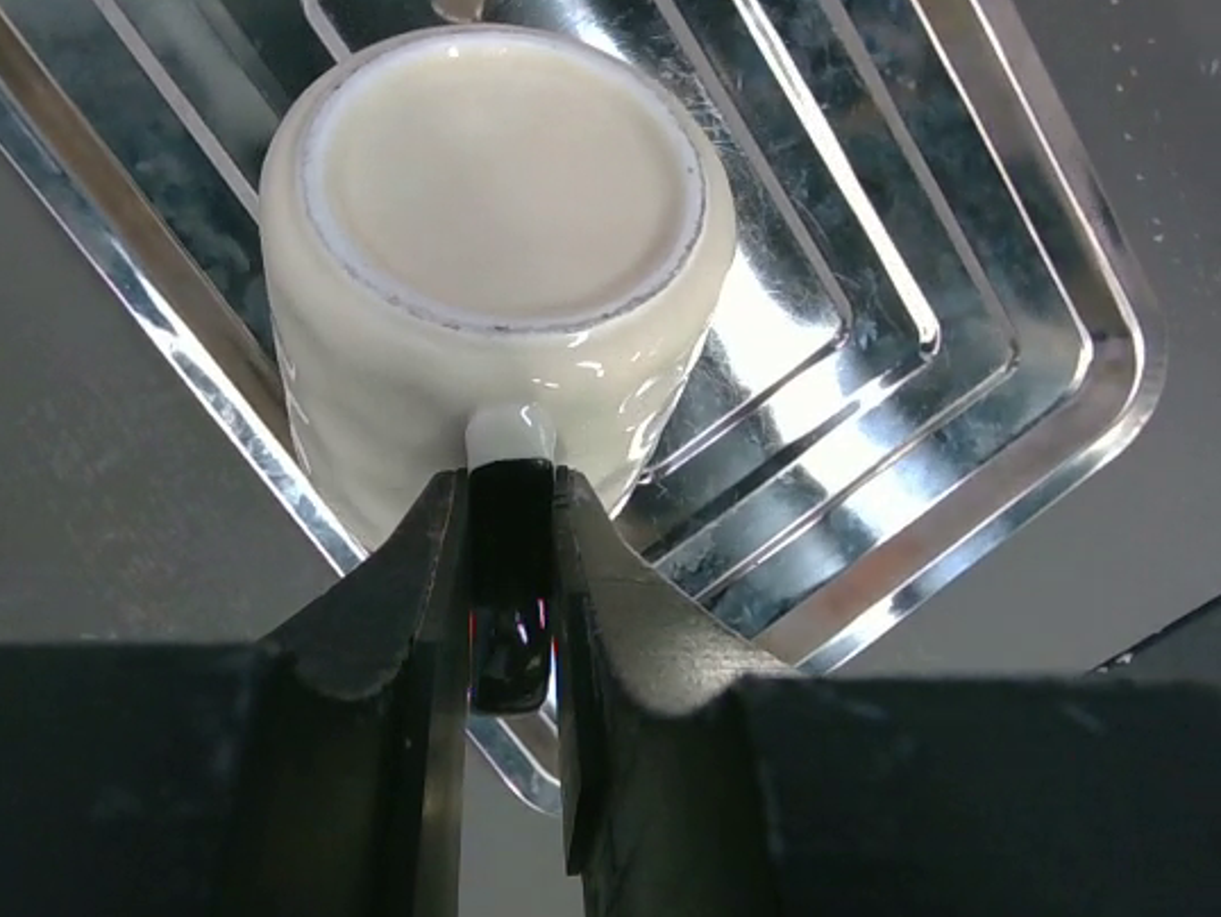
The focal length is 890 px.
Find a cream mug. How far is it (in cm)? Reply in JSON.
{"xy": [498, 221], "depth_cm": 13.7}
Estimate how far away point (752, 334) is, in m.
0.275
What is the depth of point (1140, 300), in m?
0.285
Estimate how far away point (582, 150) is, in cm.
14.5
